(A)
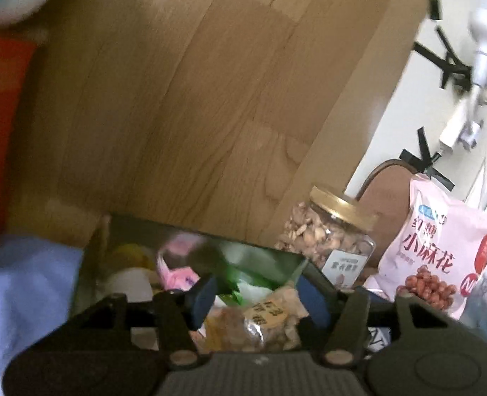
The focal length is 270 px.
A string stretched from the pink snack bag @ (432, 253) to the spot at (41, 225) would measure 53cm.
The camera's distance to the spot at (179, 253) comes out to 22cm.
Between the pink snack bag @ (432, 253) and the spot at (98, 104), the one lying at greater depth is the pink snack bag @ (432, 253).
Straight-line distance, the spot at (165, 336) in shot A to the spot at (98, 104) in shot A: 25cm.
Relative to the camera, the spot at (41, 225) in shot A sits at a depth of 23cm.
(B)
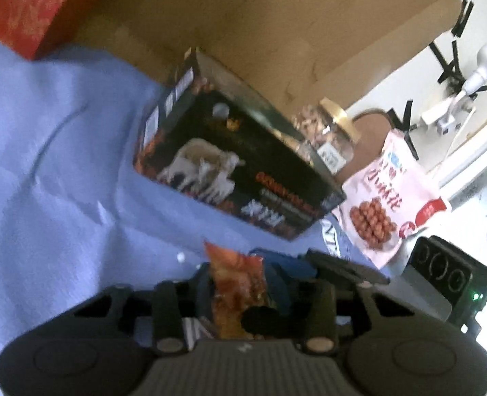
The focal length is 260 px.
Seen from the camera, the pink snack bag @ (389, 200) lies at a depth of 45cm.
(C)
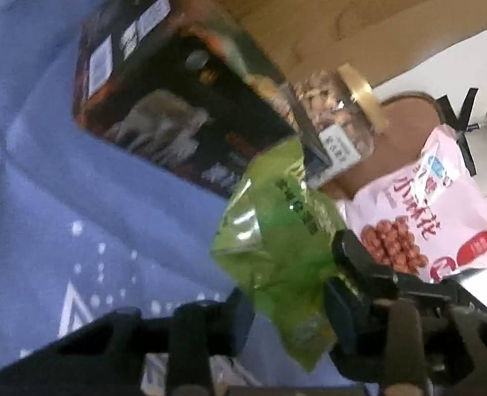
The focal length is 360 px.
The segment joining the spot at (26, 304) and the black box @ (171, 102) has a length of 12cm.
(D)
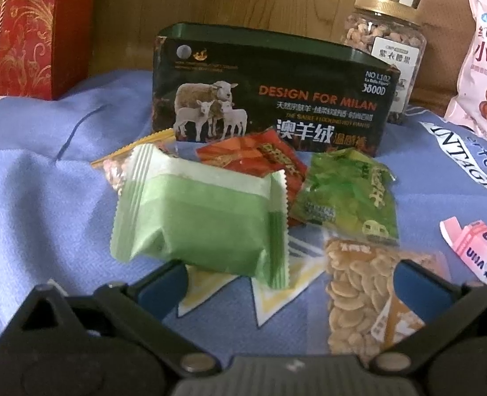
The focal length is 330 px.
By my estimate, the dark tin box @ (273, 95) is 24cm from the camera.
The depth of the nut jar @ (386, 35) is 32cm.
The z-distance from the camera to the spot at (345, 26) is 37cm.
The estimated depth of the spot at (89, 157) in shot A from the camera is 25cm.
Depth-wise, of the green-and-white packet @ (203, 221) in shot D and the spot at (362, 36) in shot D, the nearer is the green-and-white packet @ (203, 221) in shot D.
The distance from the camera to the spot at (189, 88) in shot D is 24cm.
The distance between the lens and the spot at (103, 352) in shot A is 5cm.
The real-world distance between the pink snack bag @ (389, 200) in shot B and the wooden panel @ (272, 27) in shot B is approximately 38cm.
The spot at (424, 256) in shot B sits 19cm from the camera.
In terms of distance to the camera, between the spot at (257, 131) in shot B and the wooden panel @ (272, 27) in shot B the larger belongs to the wooden panel @ (272, 27) in shot B.
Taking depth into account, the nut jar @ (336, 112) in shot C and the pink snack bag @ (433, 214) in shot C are 23cm apart.
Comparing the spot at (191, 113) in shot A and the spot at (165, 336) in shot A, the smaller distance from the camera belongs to the spot at (165, 336) in shot A.
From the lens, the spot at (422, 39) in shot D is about 32cm away.
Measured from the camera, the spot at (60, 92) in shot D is 32cm away.
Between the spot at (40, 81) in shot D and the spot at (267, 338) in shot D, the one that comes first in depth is the spot at (267, 338) in shot D.
